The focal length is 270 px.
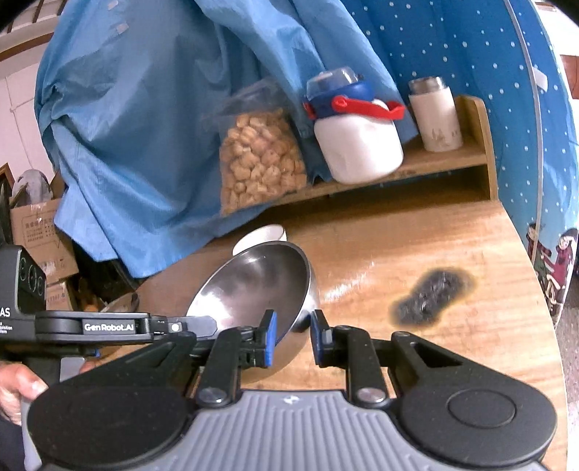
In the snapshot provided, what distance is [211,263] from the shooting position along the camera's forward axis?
1.633ft

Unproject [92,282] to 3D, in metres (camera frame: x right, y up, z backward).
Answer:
(-0.711, -0.159, -0.775)

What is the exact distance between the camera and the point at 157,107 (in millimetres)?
425

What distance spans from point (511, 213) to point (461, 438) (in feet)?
1.62

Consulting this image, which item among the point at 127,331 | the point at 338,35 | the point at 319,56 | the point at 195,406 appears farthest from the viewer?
the point at 319,56

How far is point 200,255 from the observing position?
557 mm

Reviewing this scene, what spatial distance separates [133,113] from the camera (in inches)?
16.57

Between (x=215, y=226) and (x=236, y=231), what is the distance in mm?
54

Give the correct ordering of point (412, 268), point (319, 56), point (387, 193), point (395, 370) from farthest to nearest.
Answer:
point (387, 193), point (319, 56), point (412, 268), point (395, 370)

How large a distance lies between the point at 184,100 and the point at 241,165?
0.19 m

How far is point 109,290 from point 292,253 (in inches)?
32.51

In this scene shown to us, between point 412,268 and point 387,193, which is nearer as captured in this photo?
point 412,268

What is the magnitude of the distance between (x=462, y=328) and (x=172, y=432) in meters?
0.22

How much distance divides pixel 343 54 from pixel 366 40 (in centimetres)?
4.2

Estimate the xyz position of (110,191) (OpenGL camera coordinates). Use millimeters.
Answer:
(-403, 105, -509)

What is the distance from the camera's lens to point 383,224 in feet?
1.21

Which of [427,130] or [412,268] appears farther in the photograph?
[427,130]

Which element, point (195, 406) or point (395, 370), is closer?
point (195, 406)

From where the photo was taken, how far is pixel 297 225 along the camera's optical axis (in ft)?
1.60

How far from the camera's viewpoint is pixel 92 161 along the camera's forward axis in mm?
472

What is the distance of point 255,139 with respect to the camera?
15.68 inches

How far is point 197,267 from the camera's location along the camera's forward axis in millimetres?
508

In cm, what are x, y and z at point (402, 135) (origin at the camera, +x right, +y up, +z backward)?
(16.5, 14.9, -35.7)
